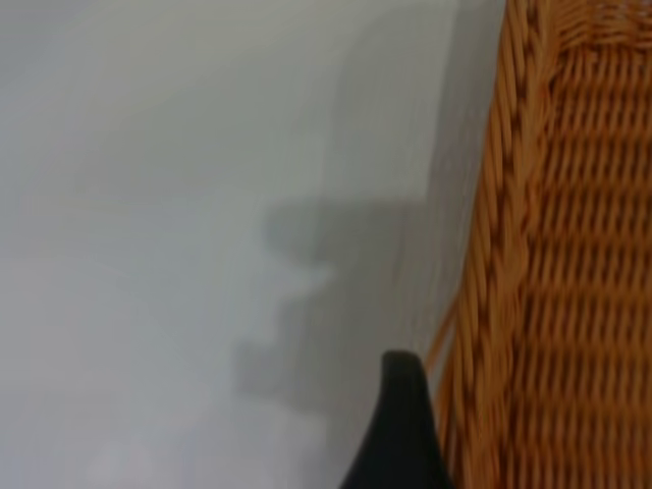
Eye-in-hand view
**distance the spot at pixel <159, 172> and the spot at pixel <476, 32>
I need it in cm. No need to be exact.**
18 centimetres

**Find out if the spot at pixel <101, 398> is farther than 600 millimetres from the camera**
no

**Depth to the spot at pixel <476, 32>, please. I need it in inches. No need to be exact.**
13 inches

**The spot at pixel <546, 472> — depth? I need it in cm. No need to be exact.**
27 centimetres

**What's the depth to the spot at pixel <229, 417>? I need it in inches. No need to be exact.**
12 inches

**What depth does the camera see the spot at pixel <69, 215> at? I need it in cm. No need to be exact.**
33 centimetres

